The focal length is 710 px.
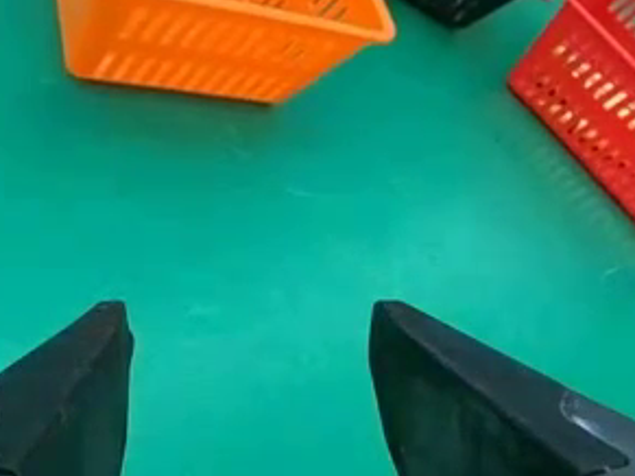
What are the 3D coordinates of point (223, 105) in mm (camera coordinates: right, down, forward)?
(-37, -52, 274)

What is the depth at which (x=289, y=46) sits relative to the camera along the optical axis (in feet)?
0.80

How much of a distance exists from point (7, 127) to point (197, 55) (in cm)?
6.9

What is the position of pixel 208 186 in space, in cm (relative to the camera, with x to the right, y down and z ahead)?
(-4.0, -1.8, 25.1)

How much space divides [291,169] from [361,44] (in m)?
0.06

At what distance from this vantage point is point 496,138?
1.209 ft

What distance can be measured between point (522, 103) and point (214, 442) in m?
0.27

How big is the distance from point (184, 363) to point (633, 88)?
256mm

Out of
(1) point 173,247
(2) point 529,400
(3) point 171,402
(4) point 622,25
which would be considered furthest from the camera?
(4) point 622,25

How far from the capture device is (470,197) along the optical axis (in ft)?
1.09

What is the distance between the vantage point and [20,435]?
0.06 metres

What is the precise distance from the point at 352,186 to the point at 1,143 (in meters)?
0.14

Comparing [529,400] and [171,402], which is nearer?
[529,400]

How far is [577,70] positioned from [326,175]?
153mm

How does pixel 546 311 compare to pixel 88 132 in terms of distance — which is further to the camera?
pixel 546 311

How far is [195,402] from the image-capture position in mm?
209

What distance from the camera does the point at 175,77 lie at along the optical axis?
0.25 m

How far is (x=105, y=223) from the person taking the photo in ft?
0.72

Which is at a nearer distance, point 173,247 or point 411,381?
point 411,381

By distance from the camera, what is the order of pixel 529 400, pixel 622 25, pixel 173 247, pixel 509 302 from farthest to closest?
pixel 622 25, pixel 509 302, pixel 173 247, pixel 529 400

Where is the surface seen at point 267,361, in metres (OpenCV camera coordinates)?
(-0.017, 0.039, 0.230)

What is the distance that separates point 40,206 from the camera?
208 mm

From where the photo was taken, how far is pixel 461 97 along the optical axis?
1.214ft
